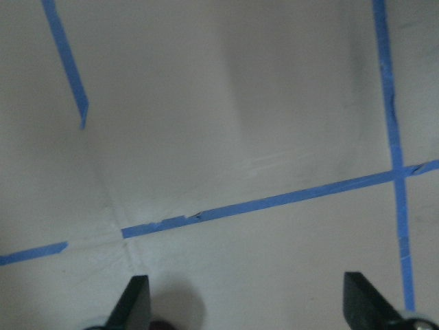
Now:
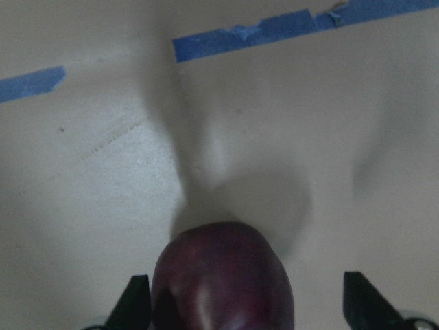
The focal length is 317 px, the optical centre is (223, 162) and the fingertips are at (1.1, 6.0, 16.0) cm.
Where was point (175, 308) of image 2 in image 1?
out of view
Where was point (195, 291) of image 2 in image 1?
out of view
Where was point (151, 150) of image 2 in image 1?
[112, 280]
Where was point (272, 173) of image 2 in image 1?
[179, 291]
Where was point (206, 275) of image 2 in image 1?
out of view
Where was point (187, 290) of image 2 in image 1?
out of view
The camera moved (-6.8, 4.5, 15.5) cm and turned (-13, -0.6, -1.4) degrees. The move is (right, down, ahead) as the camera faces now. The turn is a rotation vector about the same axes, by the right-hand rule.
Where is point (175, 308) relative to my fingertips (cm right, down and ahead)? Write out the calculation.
Match in image 1: out of view, so can't triangulate
Depth by eye ~ 14.3 cm
Right of the camera = (x - centre x) * depth / focal length = (175 - 223) * 14.3 / 317 = -2.2 cm
Down from the camera = (y - centre y) * depth / focal length = (308 - 162) * 14.3 / 317 = 6.6 cm
From the fingertips = (right, down, depth) - fingertips = (-2.2, 6.6, 14.3) - (1.1, 6.0, 16.0) = (-3.3, 0.6, -1.7) cm
If I closed now, would that point be between the fingertips? maybe
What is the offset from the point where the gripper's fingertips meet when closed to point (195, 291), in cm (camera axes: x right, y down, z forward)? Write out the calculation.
Match in image 1: out of view, so can't triangulate
Depth by eye ~ 14.1 cm
Right of the camera = (x - centre x) * depth / focal length = (195 - 223) * 14.1 / 317 = -1.2 cm
Down from the camera = (y - centre y) * depth / focal length = (291 - 162) * 14.1 / 317 = 5.7 cm
From the fingertips = (right, down, depth) - fingertips = (-1.2, 5.7, 14.1) - (1.1, 6.0, 16.0) = (-2.3, -0.3, -1.9) cm
If I closed now, would that point be between the fingertips? maybe
